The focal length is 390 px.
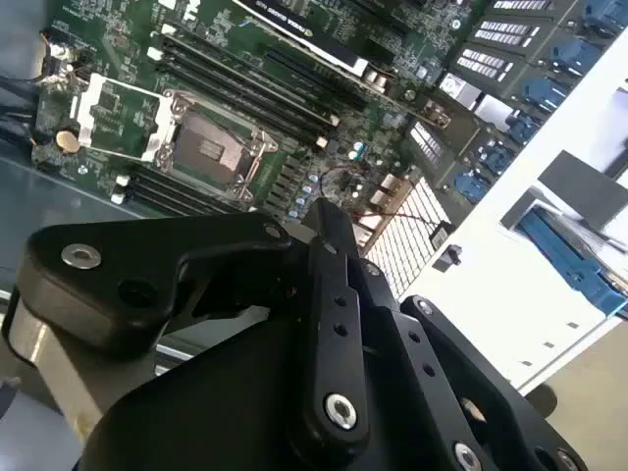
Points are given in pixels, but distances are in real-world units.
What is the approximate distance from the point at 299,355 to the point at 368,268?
2.00 inches

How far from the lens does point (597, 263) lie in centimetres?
27.7

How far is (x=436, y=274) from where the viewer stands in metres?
0.23

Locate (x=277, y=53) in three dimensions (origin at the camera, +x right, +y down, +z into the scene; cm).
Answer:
(-2.8, -14.2, 30.1)

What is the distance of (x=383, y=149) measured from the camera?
0.34 m

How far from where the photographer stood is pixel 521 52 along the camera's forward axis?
0.21 metres

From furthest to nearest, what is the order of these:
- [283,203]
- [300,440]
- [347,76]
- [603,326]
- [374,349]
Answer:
[603,326], [283,203], [347,76], [374,349], [300,440]

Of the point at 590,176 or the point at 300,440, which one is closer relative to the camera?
the point at 300,440

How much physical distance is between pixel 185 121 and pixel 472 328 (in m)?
0.41

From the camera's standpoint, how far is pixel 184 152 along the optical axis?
342 mm

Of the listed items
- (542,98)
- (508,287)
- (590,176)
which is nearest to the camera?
(542,98)

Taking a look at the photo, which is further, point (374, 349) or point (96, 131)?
point (96, 131)

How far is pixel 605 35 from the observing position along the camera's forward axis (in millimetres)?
187

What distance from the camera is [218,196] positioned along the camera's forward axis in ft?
1.20

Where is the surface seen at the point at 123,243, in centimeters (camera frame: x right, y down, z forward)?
(-3.8, 0.2, 7.8)

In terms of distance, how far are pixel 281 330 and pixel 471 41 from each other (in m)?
0.28

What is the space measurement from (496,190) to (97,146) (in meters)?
0.33

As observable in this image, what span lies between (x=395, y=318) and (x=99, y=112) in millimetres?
332

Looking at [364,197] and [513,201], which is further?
[364,197]

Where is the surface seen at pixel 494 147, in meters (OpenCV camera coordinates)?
(0.106, -0.051, 0.226)

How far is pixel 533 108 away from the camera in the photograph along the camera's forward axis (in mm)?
210

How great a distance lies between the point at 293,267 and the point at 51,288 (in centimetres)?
6.2

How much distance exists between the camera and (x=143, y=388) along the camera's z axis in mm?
60
